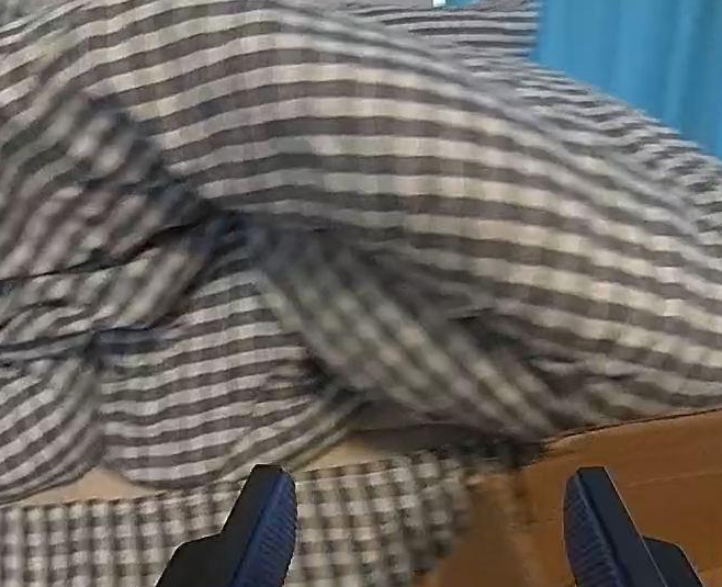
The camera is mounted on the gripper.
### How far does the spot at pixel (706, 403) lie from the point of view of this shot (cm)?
Around 33.2 cm

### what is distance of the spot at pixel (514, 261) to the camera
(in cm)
Around 31.1 cm

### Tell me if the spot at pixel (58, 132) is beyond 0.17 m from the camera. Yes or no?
Yes

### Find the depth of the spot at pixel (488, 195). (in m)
Around 0.310 m

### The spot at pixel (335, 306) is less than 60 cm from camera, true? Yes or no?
Yes

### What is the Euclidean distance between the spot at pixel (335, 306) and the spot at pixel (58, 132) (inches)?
Around 7.6 in

